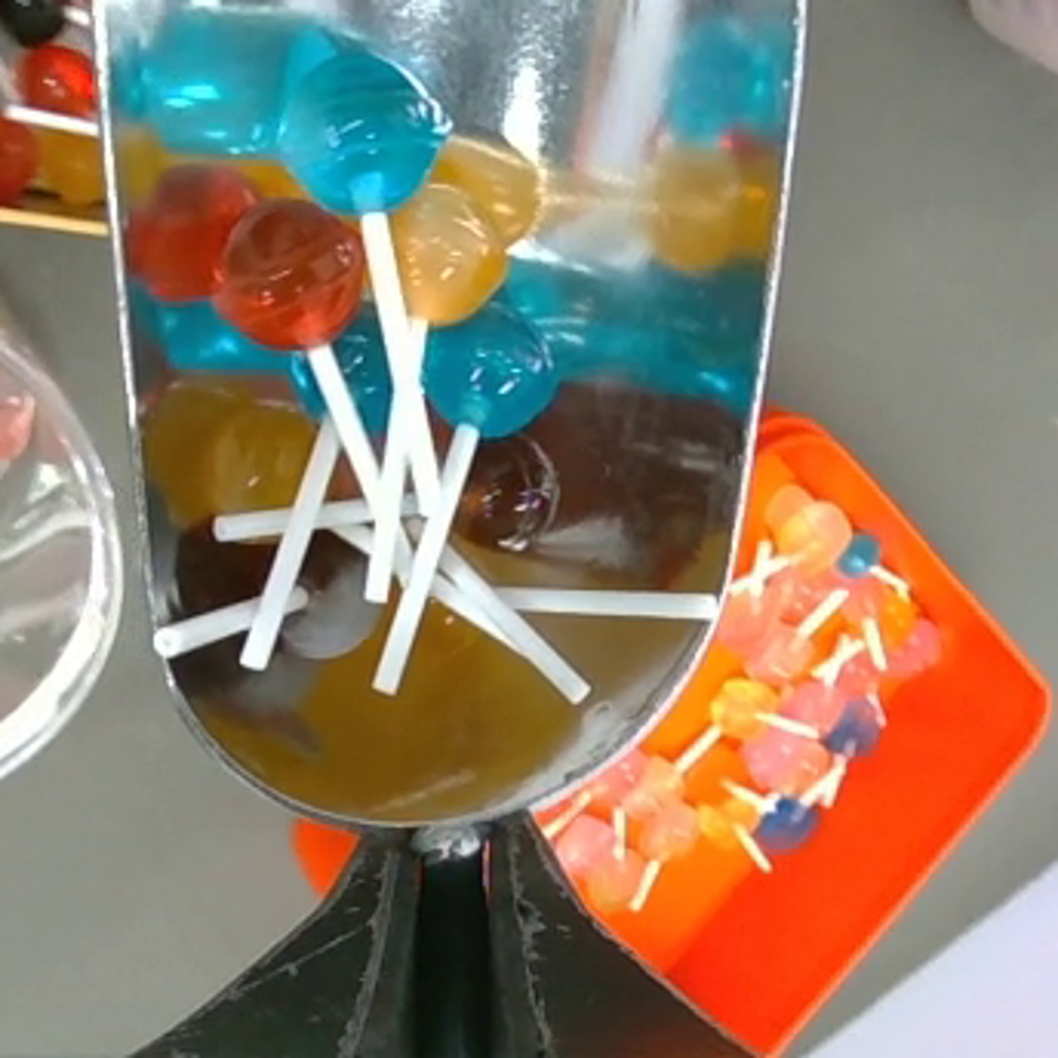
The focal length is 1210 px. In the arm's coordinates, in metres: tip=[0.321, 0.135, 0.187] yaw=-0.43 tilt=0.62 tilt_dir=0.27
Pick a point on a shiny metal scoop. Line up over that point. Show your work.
Shiny metal scoop: at (625, 81)
Where the gripper would land: (107, 481)
Offset right in the image ≈ 0.015 m
Offset up in the image ≈ 0.086 m
Image right, in the arm's axes = (cos(yaw), sin(yaw)) = (cos(-0.43), sin(-0.43)) = (0.909, -0.417)
Image up, in the arm's axes = (-sin(yaw), cos(yaw)) = (0.417, 0.909)
Move = offset right × image right + offset up × image up = 0.015 × (0.909, -0.417) + 0.086 × (0.417, 0.909) = (0.049, 0.072) m
Target = tip + move = (0.321, 0.135) + (0.049, 0.072) = (0.370, 0.207) m
Length of the move = √(0.049² + 0.072²) = 0.087 m
Lined up before the move (within 0.02 m)? 0.087 ≥ 0.02, so no
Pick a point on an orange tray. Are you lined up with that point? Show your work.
Orange tray: at (755, 942)
Where the gripper would land: (107, 481)
Offset right in the image ≈ 0.203 m
Offset up in the image ≈ -0.196 m
Image right, in the arm's axes = (cos(yaw), sin(yaw)) = (cos(-0.43), sin(-0.43)) = (0.909, -0.417)
Image up, in the arm's axes = (-sin(yaw), cos(yaw)) = (0.417, 0.909)
Move = offset right × image right + offset up × image up = 0.203 × (0.909, -0.417) + (-0.196) × (0.417, 0.909) = (0.103, -0.263) m
Target = tip + move = (0.321, 0.135) + (0.103, -0.263) = (0.424, -0.128) m
Length of the move = √(0.103² + (-0.263)²) = 0.282 m
Lined up (within 0.02 m)? 0.282 ≥ 0.02, so no
